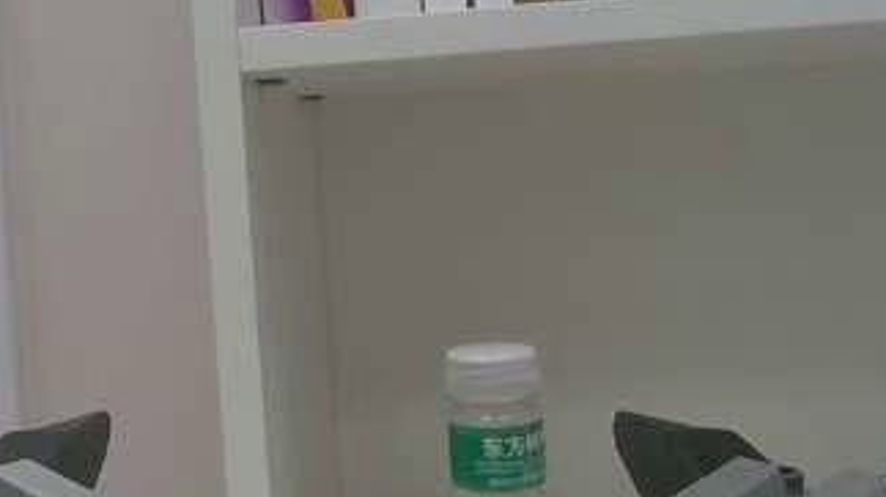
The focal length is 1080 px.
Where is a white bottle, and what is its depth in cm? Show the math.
Pixel: (497, 446)
Edges: (448, 435), (544, 435)
Size in the image = 544 - 448 = 96 px
True size: about 4.0 cm
Distance from the camera = focal length * true size / size in the image = 1080 * 4.0 / 96 = 45.0 cm
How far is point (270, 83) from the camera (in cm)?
49.4
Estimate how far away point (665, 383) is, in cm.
65.3
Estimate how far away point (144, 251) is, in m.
0.702
